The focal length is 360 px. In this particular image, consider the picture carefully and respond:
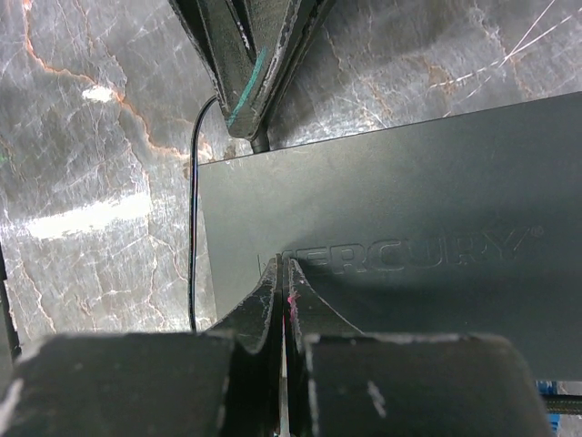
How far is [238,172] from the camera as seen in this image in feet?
0.516

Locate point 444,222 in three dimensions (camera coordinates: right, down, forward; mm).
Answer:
(58, 1, 133)

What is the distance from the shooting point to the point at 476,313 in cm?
13.2

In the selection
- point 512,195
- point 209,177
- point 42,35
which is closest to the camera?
point 512,195

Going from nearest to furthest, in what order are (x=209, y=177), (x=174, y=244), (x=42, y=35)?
1. (x=209, y=177)
2. (x=174, y=244)
3. (x=42, y=35)

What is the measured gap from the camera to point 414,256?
13.7 centimetres

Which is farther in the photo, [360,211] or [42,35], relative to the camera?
[42,35]

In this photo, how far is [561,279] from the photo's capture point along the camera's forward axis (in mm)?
123

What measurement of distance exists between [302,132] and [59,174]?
0.161 meters

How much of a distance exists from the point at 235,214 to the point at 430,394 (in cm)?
13.6

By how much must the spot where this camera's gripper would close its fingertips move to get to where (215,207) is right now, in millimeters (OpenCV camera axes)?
(-32, -26, 14)

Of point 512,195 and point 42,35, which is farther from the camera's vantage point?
point 42,35

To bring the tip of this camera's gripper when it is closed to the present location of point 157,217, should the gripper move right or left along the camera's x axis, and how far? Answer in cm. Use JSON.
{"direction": "left", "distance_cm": 7.3}

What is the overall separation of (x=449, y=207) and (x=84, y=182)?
206mm

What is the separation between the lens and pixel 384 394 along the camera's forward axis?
1.20 inches

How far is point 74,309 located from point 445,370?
0.821ft

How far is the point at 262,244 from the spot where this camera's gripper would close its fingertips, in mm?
16

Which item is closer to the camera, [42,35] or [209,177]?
[209,177]

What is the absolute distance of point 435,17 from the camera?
15.4 centimetres

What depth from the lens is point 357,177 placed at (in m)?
0.142

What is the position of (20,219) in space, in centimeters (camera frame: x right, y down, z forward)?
(-18.1, 0.0, 23.7)

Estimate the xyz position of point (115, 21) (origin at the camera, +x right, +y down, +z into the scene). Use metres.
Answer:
(-0.101, -0.116, 0.206)

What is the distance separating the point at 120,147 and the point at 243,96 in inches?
3.94

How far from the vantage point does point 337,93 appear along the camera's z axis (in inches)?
6.63

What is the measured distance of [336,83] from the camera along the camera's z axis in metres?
0.168

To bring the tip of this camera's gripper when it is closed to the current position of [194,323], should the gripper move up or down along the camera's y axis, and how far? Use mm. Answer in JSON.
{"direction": "down", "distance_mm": 37}
